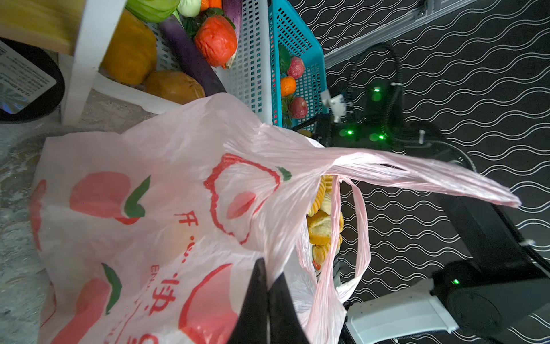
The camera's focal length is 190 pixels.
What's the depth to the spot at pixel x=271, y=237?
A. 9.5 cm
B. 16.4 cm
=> A. 9.5 cm
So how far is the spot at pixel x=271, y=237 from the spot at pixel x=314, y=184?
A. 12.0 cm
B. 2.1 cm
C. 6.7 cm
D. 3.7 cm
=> D. 3.7 cm
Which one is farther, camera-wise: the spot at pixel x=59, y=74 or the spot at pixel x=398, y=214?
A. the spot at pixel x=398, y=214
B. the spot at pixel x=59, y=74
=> A. the spot at pixel x=398, y=214
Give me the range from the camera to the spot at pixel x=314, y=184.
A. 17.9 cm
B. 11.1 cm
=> B. 11.1 cm
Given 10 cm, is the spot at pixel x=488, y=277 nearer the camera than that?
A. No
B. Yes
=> A. No
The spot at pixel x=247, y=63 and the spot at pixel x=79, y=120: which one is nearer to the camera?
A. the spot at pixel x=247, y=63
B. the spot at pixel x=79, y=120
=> B. the spot at pixel x=79, y=120
